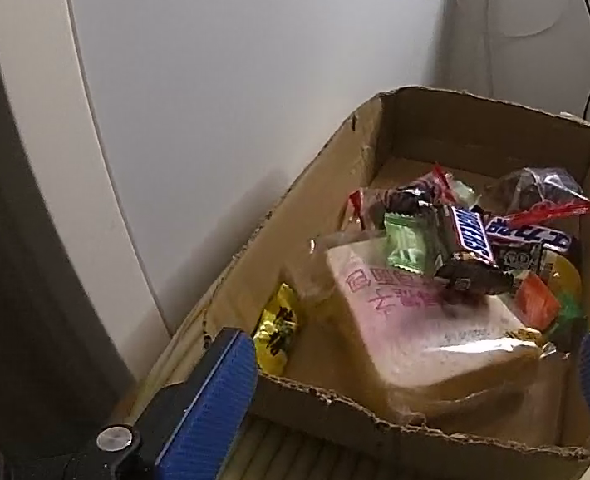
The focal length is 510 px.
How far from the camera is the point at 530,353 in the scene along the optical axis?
205mm

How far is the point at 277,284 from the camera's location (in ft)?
0.872

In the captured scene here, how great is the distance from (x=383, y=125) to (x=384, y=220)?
122 millimetres

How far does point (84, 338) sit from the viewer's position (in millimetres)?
230

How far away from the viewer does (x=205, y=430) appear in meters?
0.092

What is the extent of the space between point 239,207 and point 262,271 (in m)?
0.096

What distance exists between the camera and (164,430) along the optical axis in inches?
3.32

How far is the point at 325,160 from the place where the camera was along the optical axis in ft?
0.988

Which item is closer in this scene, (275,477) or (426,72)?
(275,477)

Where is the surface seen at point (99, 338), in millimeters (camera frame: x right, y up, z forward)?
(-97, -48, 234)

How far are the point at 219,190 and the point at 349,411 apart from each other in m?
0.179

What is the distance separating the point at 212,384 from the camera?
0.098 meters

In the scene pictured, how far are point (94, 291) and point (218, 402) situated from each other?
5.74 inches

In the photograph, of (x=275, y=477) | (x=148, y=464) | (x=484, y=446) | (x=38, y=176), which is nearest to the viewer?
(x=148, y=464)

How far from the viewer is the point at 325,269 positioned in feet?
0.867

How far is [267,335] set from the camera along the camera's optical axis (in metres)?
0.245

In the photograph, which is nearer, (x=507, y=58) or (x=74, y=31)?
(x=74, y=31)

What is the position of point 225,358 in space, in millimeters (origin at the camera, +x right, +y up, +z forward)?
(-15, -25, 106)

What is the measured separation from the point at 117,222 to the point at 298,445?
0.130m

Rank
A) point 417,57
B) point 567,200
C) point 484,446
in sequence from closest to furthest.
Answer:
point 484,446, point 567,200, point 417,57

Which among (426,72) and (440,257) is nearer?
(440,257)

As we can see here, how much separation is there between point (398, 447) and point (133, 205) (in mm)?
164

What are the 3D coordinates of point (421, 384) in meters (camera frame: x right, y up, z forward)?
(0.050, -0.060, 0.200)
